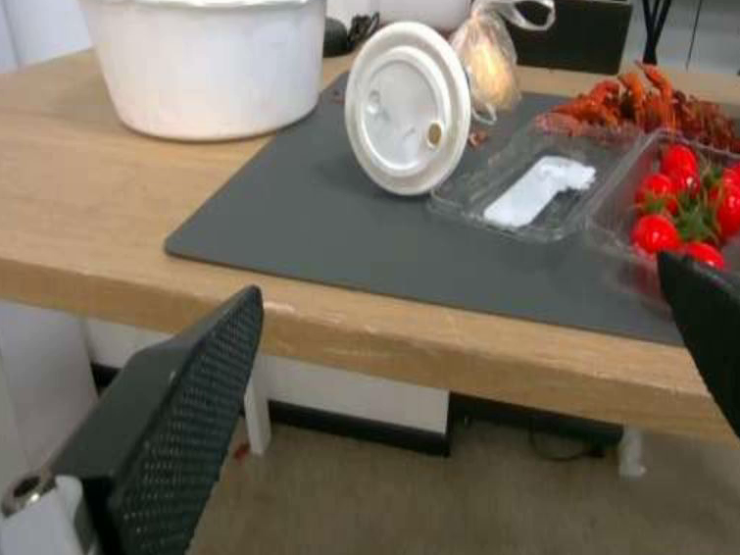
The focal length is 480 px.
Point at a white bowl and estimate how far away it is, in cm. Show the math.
Pixel: (210, 50)
Edges: (96, 52), (321, 52)
Span in the image = 321 - 96 = 225 px
Physical span: about 18.7 cm
Distance = focal length * physical span / span in the image = 480 * 18.7 / 225 = 39.9 cm
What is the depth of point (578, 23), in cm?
69.5
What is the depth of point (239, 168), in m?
0.379
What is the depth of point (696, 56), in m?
2.653
